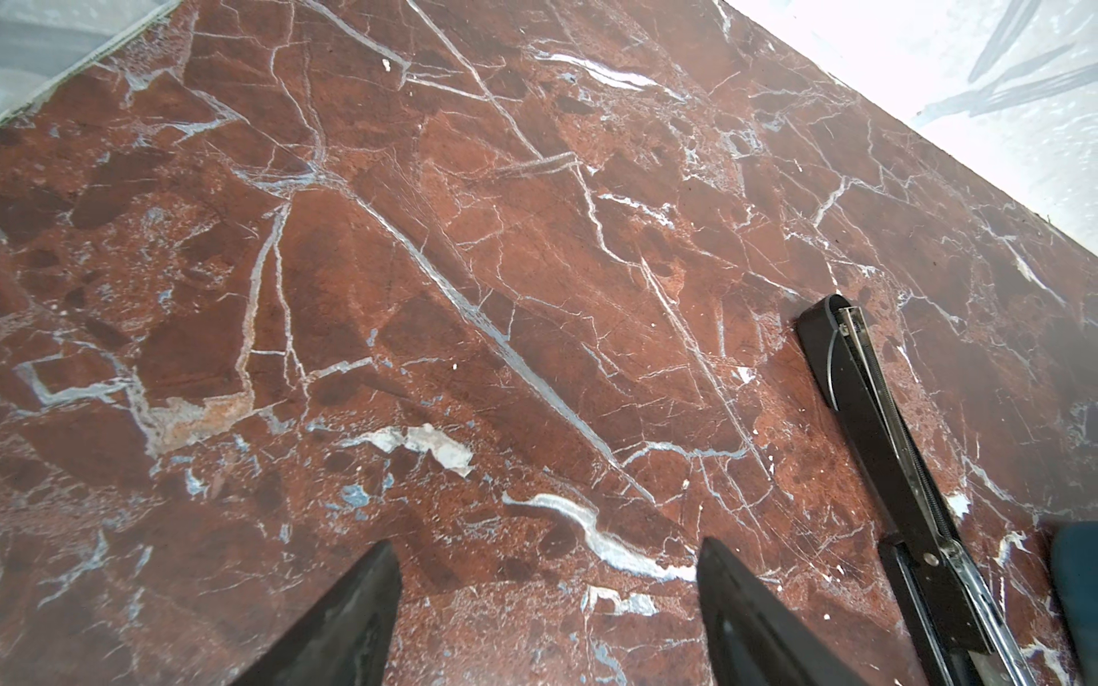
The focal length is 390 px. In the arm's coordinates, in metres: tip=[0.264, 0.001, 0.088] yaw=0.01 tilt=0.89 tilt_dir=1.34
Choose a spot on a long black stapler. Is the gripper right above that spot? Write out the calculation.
Long black stapler: at (873, 415)
Going straight down, the gripper lands at: (488, 541)
Error right in the image ≈ 0.218 m
Error up in the image ≈ 0.058 m
Image right, in the arm's axes = (cos(yaw), sin(yaw)) = (cos(0.01), sin(0.01)) = (1.000, 0.010)
Image up, in the arm's axes = (-sin(yaw), cos(yaw)) = (-0.010, 1.000)
Move = error right * image right + error up * image up = 0.218 * (1.000, 0.010) + 0.058 * (-0.010, 1.000) = (0.217, 0.060) m
Target = tip + move = (0.264, 0.001) + (0.217, 0.060) = (0.481, 0.061) m
Distance to move = sqrt(0.217^2 + 0.060^2) = 0.225 m
Lined up (within 0.02 m)? 0.225 >= 0.02, so no
